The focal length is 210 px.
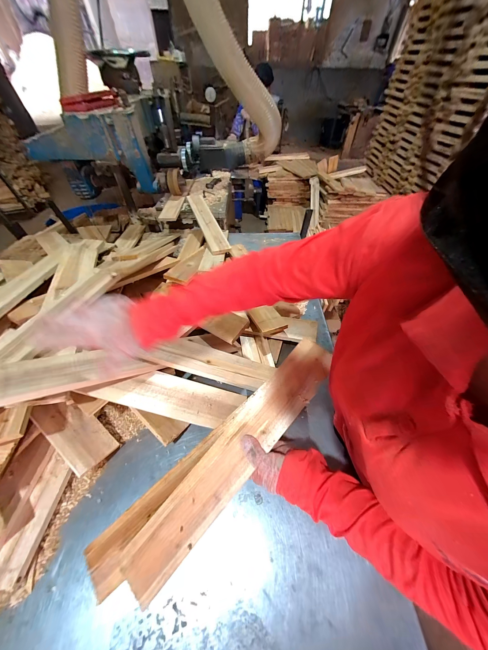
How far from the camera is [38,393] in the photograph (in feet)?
1.037

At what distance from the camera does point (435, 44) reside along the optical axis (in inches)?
61.04

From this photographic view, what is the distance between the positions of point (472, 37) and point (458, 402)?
256.1 centimetres

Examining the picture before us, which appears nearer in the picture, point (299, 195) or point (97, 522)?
point (97, 522)

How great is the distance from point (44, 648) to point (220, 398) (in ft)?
1.424

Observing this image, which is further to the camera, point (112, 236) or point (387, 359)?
point (112, 236)

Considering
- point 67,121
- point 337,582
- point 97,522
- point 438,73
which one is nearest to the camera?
point 337,582

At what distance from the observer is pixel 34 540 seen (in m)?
0.365

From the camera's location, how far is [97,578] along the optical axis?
13.10 inches

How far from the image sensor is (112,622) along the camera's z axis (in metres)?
0.325

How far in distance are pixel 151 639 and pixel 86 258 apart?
80.8 cm

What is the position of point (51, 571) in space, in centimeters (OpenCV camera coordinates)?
(-33.4, 42.7, 35.7)

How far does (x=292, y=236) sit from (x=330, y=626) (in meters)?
1.177

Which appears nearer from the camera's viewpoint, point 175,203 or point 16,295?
point 16,295

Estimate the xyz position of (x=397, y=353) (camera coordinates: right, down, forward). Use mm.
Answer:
(147, 28, 198)

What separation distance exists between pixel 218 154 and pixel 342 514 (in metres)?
1.691

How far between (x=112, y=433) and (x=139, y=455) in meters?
0.087

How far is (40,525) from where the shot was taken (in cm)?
37.6

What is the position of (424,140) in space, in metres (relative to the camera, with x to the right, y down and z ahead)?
(1.496, -1.530, 1.704)

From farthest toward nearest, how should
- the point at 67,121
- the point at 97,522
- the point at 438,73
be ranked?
1. the point at 438,73
2. the point at 67,121
3. the point at 97,522

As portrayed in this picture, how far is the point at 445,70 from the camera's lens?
148.0cm

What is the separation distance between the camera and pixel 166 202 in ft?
3.430

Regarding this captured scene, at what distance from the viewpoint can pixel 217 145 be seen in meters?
1.265
